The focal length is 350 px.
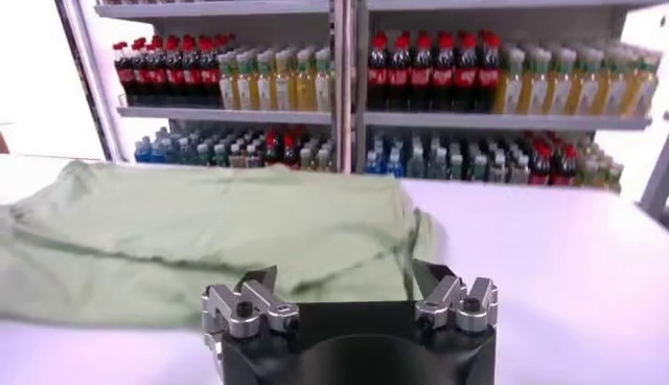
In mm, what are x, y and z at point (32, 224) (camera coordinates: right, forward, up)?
(-388, 436, -35)

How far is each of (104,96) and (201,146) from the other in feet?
3.76

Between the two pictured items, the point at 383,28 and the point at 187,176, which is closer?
the point at 187,176

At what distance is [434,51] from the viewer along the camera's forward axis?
1128 millimetres

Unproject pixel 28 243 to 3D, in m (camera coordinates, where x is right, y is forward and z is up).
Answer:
(-0.361, 0.401, -0.055)

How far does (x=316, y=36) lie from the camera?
4.571 ft

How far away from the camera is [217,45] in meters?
1.29

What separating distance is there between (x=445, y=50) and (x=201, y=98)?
891mm

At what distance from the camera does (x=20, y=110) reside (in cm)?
222.0

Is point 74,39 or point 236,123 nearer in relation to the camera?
point 74,39

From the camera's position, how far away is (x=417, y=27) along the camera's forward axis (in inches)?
52.04

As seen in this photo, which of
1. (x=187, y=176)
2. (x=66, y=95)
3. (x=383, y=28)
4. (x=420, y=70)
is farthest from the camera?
(x=66, y=95)

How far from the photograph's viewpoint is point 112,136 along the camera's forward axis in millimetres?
2143

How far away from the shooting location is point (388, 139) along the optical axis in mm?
1406

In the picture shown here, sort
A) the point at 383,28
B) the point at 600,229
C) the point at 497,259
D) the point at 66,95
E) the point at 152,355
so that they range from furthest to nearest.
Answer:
the point at 66,95
the point at 383,28
the point at 600,229
the point at 497,259
the point at 152,355

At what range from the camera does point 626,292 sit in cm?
31.5

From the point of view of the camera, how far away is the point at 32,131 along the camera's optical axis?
227.4 cm

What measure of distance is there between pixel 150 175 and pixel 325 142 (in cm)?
91.1

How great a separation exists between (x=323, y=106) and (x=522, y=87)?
25.45 inches

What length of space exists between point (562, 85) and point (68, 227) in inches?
49.58

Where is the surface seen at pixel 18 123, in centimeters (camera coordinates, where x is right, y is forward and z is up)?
(-211.3, 227.1, 47.8)

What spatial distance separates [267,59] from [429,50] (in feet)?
1.81

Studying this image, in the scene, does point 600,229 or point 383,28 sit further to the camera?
point 383,28
